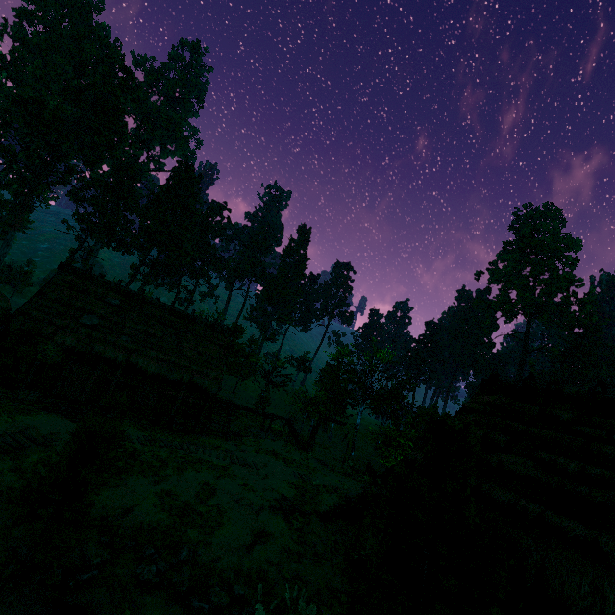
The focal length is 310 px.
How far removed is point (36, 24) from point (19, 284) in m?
44.8

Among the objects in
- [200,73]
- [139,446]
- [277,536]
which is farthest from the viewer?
[200,73]

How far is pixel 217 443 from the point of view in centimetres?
2066

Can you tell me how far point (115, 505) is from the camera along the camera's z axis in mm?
10297

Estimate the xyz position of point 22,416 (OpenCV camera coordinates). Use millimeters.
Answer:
(-12646, 4841, 13648)

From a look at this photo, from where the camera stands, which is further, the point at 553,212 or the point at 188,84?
the point at 188,84

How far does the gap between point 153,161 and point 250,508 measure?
7103 cm

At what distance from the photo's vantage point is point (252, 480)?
15898 mm

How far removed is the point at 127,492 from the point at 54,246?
88686 mm

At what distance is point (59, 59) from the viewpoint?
46.9 metres

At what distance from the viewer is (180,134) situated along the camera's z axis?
5472cm

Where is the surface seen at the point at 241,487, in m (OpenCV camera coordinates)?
(-3.08, 8.42, 14.38)

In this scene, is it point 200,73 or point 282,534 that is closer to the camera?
point 282,534

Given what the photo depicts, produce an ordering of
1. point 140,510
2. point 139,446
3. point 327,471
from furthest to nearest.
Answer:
1. point 327,471
2. point 139,446
3. point 140,510

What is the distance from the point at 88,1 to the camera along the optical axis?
167ft

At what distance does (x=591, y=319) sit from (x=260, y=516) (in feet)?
203

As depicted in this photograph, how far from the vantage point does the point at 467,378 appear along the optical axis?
236 ft

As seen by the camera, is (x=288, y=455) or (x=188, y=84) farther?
(x=188, y=84)

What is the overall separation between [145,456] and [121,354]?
24.9 feet

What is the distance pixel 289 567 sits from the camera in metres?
9.92

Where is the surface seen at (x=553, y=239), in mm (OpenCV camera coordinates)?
(46115, -12675, 57531)

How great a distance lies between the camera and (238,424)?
2800 cm

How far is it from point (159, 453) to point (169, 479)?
2611 mm
